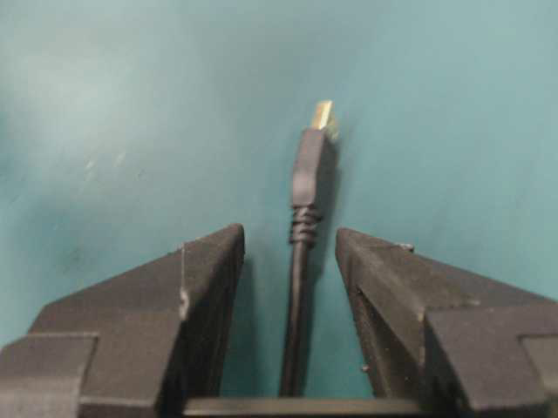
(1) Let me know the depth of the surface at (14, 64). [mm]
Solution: 183
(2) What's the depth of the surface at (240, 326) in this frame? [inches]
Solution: 6.1
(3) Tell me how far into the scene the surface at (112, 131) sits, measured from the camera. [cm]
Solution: 17.5
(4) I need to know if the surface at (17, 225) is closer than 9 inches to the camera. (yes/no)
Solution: yes
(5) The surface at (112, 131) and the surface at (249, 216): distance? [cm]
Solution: 5.1
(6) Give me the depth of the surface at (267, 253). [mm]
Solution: 168
